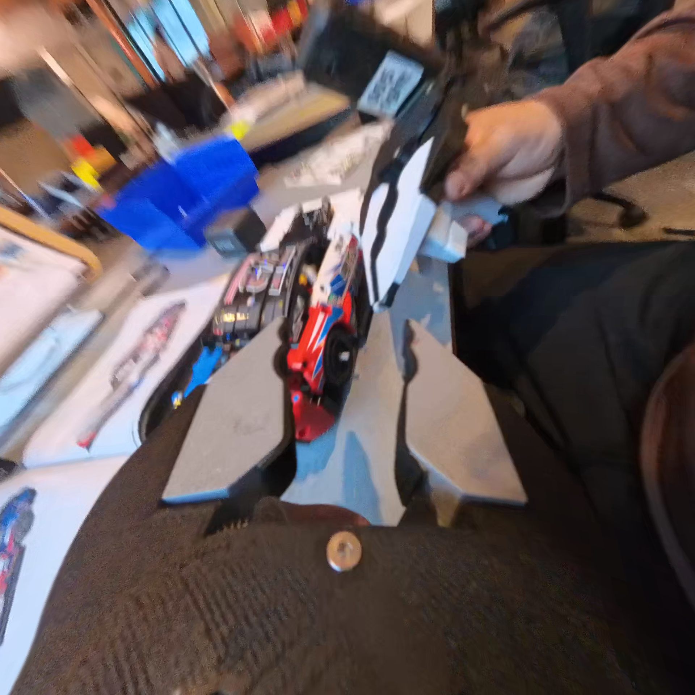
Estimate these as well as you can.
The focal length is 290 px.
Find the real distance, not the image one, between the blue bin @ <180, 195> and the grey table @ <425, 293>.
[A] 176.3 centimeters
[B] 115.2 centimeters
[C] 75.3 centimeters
[C] 75.3 centimeters
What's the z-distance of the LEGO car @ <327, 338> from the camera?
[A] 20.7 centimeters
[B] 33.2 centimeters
[A] 20.7 centimeters
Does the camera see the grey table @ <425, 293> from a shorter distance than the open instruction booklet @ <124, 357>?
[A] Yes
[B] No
[A] Yes
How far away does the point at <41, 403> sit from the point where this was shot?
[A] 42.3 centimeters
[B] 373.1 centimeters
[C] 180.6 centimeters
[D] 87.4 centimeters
[A] 42.3 centimeters
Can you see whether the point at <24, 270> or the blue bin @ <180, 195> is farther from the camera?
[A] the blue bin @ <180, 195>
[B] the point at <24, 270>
[A] the blue bin @ <180, 195>
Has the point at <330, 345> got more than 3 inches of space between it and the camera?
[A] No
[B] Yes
[B] Yes
